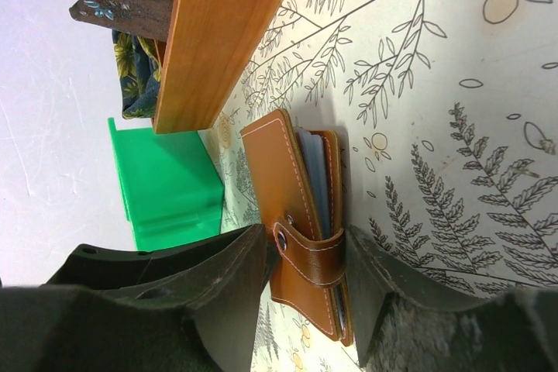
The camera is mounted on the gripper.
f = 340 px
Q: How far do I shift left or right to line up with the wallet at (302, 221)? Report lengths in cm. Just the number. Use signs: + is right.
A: -0.1
